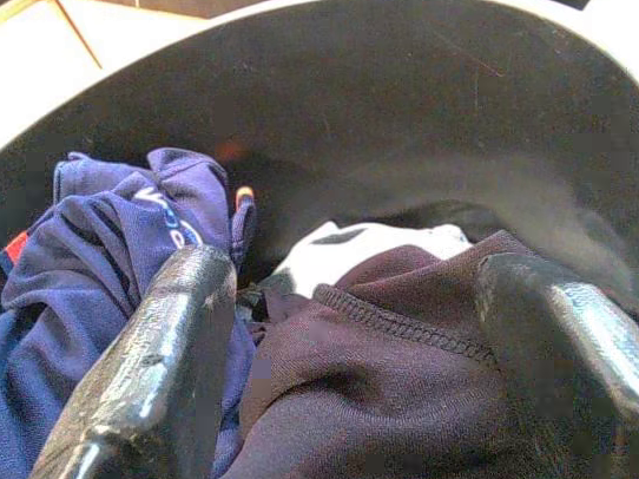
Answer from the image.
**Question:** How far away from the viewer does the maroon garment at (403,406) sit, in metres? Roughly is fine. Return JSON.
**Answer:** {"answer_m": 0.11}

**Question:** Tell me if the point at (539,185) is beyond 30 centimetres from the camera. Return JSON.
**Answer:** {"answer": false}

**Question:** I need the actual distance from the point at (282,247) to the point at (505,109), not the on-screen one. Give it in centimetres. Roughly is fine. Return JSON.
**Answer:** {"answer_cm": 16}

